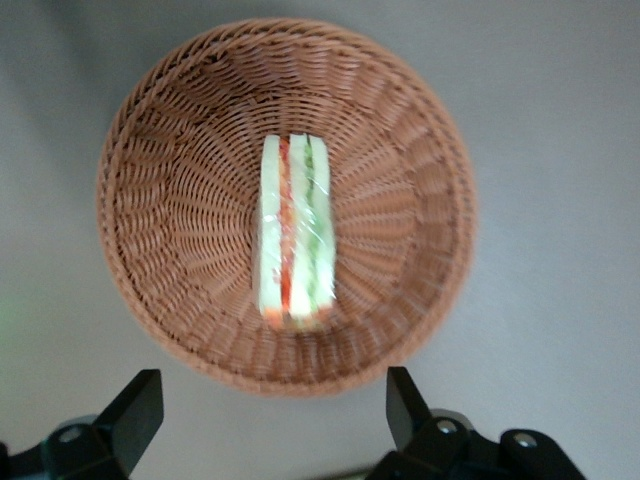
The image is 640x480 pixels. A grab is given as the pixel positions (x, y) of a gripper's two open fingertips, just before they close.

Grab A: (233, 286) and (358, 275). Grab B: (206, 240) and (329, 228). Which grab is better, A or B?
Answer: A

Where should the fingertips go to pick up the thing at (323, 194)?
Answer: [[235, 274], [353, 275]]

